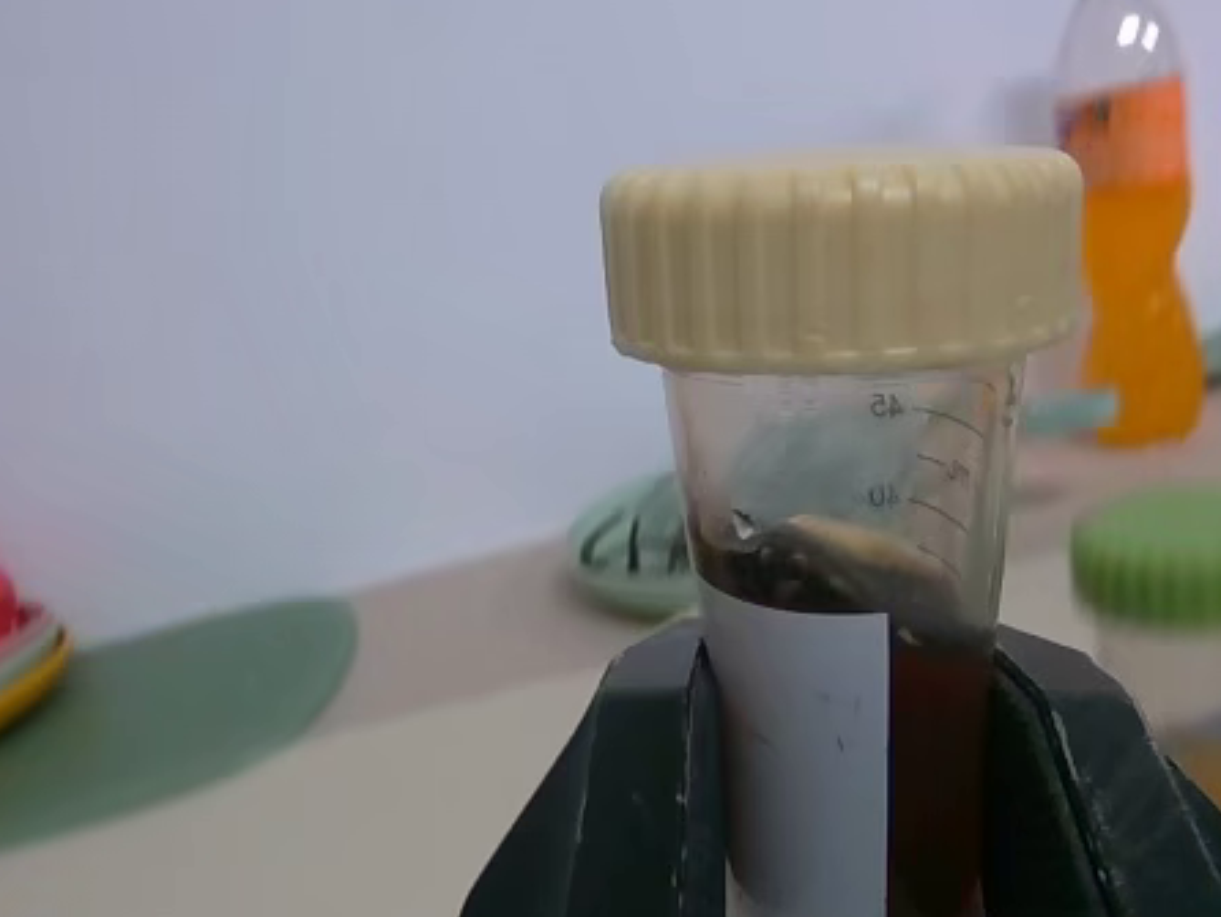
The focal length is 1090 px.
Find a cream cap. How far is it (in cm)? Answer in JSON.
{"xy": [830, 264], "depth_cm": 6.3}
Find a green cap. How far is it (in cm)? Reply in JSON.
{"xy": [1175, 557], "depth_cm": 15.5}
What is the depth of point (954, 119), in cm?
56.8
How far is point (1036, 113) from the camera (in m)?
0.57
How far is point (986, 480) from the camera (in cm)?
7.5
